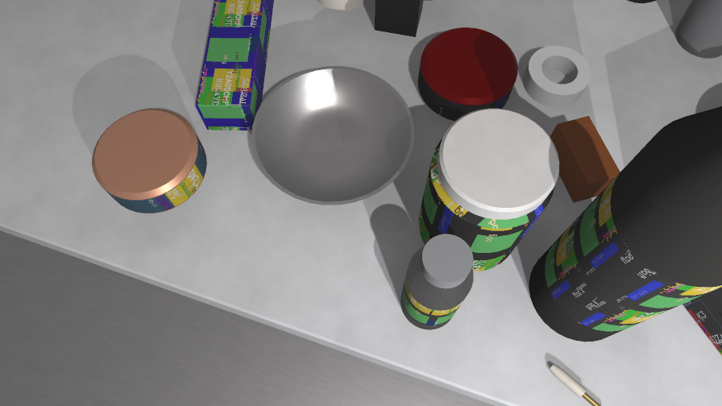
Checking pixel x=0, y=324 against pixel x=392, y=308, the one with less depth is pixel x=392, y=308.
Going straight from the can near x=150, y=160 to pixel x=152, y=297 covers 875 millimetres.
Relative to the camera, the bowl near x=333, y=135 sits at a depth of 463 millimetres.
